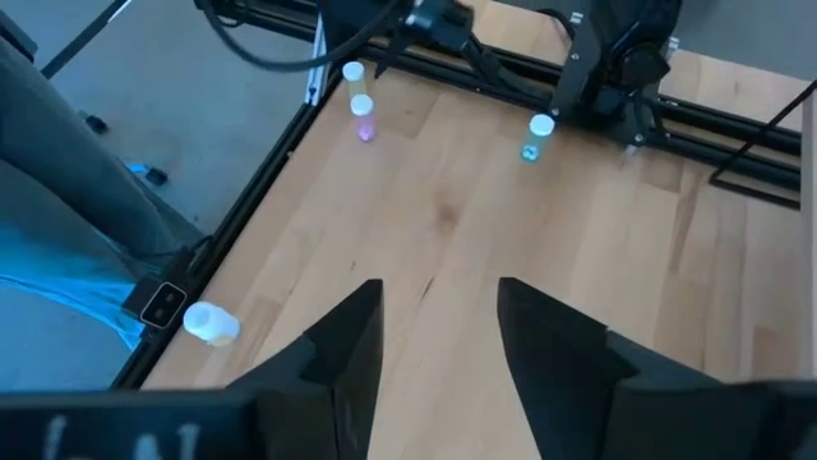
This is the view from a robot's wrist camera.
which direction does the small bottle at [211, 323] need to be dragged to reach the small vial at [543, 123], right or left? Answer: right
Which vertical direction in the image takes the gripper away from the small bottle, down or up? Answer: up
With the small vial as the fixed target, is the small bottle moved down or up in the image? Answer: up
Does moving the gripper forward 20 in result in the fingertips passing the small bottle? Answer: yes
